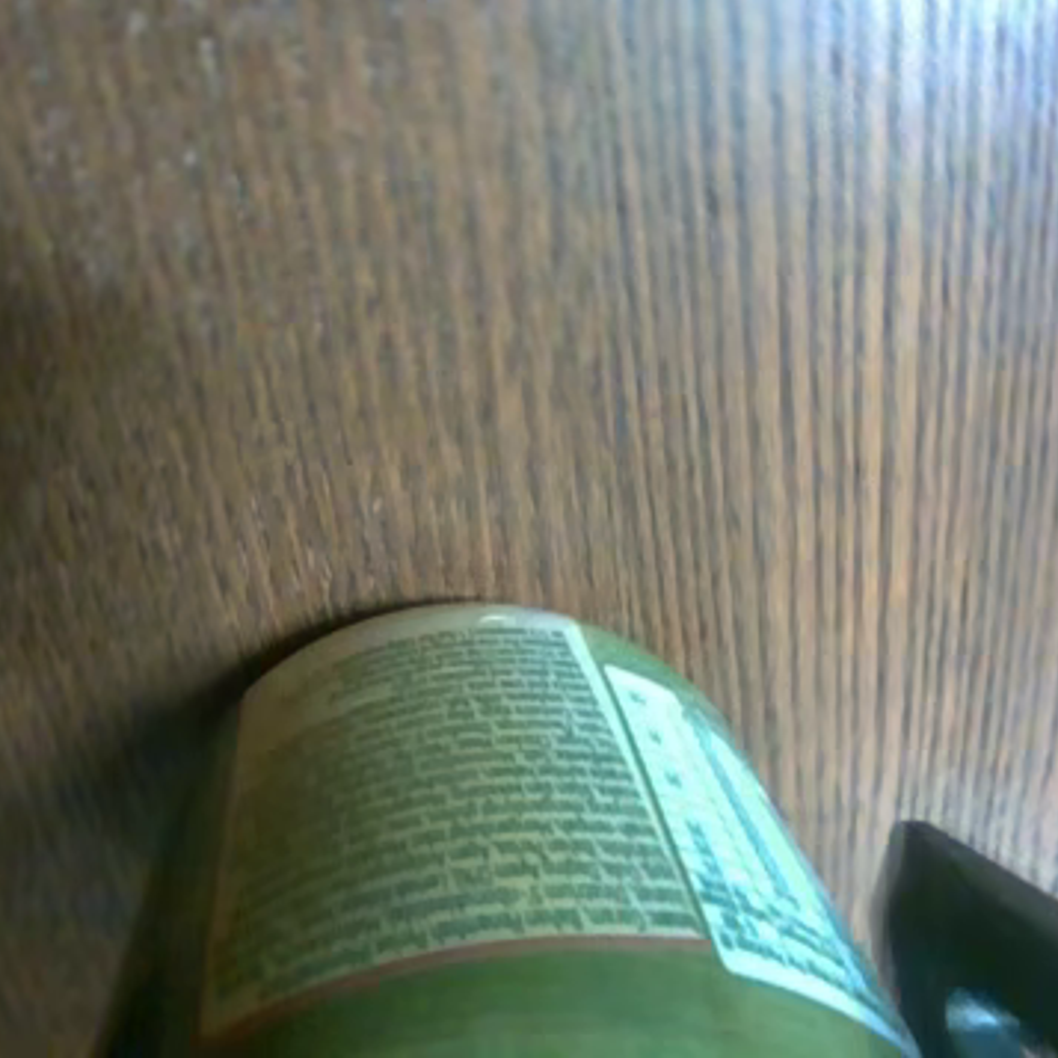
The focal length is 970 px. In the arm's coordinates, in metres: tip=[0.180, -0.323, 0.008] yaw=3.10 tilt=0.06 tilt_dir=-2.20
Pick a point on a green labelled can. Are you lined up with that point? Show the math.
Green labelled can: pixel (490, 869)
Where the gripper would land: (412, 762)
Offset right in the picture ≈ 0.005 m
Offset up in the picture ≈ 0.024 m, ignoring height (the point only appears below the landing spot because of the viewpoint)
Picture right, in the arm's axes = (cos(yaw), sin(yaw)) = (cos(3.10), sin(3.10)) = (-0.999, 0.042)
Picture up, in the arm's axes = (-sin(yaw), cos(yaw)) = (-0.042, -0.999)
Move = offset right * picture right + offset up * picture up = 0.005 * (-0.999, 0.042) + 0.024 * (-0.042, -0.999) = (-0.006, -0.024) m
Target = tip + move = (0.180, -0.323) + (-0.006, -0.024) = (0.174, -0.347) m
Distance to move = sqrt((-0.006)^2 + (-0.024)^2) = 0.025 m
Lined up (within 0.02 m)? 0.025 >= 0.02, so no
